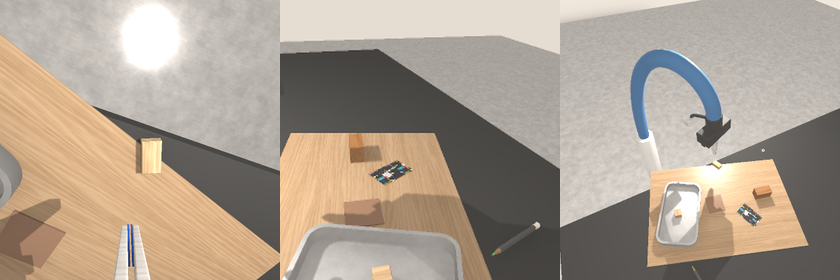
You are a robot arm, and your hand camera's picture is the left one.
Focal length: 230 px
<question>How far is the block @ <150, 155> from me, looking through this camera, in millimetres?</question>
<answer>About 254 millimetres</answer>
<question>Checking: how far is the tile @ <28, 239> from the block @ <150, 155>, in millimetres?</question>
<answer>About 192 millimetres</answer>
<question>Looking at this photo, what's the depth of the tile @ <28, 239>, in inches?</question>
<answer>About 11.3 inches</answer>
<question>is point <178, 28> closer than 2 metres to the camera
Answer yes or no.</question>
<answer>Yes</answer>
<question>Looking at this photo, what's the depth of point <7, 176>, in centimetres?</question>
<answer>About 22.5 centimetres</answer>
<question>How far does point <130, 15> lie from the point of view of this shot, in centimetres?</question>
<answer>About 83.9 centimetres</answer>
